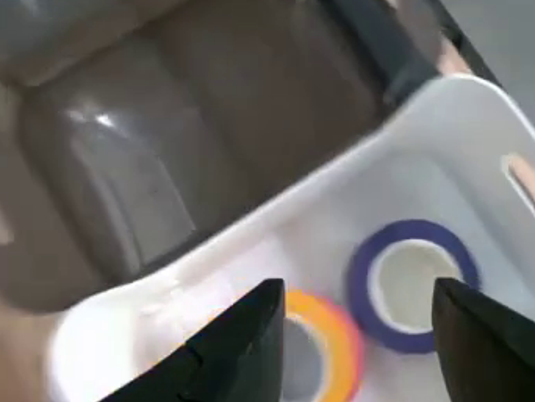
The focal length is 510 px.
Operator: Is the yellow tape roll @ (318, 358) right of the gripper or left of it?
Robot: left
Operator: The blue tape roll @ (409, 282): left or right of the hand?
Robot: right
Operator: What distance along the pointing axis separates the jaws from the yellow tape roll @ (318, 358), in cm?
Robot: 7.4 cm
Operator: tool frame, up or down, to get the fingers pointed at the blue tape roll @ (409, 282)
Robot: down
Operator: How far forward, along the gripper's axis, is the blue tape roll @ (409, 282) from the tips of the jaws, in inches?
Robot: 4.4 in
